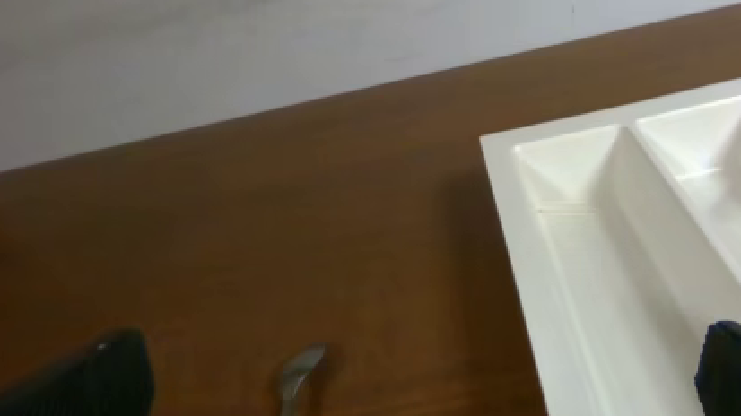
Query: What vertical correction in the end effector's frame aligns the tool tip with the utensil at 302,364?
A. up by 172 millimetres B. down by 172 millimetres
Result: B
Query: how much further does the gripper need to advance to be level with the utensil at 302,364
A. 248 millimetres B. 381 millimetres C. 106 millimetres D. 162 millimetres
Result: D
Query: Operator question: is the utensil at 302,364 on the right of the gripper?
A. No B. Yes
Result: A
